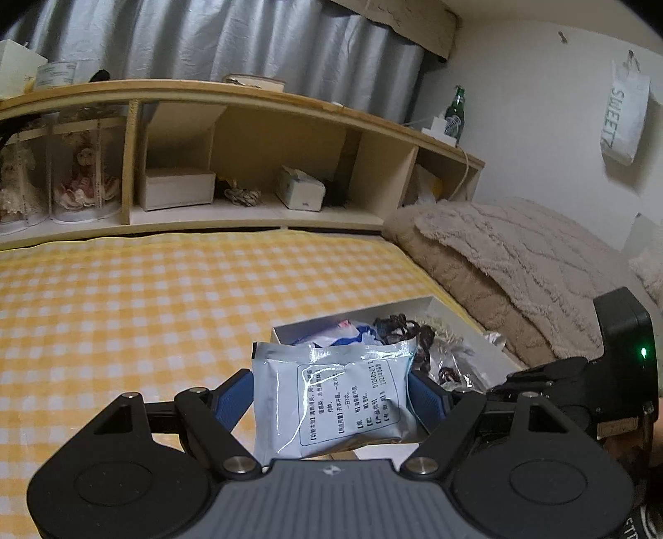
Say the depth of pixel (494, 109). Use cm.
Roughly 81.2 centimetres.
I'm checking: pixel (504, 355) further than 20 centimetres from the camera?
yes
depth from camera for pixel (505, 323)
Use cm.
Roughly 56.6 centimetres.
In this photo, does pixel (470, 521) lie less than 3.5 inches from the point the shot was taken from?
yes
